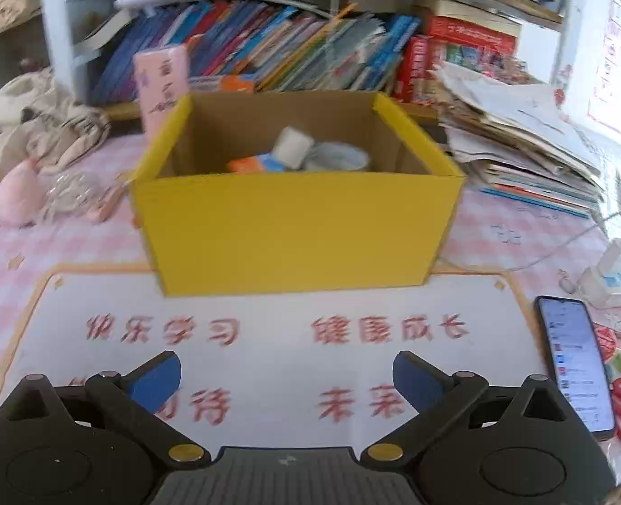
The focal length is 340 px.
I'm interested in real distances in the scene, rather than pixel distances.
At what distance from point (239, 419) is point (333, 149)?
0.33m

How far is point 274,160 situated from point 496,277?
28.1 centimetres

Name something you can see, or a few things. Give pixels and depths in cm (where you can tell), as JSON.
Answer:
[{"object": "small white tape roll", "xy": [294, 147], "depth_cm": 36.7}, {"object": "black smartphone", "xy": [575, 357]}, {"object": "larger clear tape roll", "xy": [337, 157]}, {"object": "orange-and-blue carton", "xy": [257, 164]}]

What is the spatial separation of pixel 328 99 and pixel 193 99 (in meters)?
0.16

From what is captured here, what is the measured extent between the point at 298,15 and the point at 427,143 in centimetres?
42.5

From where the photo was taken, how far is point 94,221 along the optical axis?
0.35 meters

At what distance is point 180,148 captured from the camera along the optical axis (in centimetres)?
32.4

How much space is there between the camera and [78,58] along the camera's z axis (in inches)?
17.52

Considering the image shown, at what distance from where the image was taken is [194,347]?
0.804ft

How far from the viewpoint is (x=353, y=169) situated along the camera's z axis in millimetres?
376

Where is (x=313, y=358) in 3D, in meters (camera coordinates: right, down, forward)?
(0.003, 0.080, 0.248)

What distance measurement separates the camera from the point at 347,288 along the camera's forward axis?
0.983 ft

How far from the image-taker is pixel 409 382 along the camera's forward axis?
0.12 meters

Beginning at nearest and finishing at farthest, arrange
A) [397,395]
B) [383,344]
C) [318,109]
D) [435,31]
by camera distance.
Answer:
1. [397,395]
2. [383,344]
3. [318,109]
4. [435,31]

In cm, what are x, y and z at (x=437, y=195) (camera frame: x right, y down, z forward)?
(9.5, -4.3, 23.8)

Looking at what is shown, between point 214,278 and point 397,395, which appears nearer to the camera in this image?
point 397,395

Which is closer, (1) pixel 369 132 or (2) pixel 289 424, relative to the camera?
(2) pixel 289 424

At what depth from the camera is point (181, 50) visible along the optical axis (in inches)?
16.38
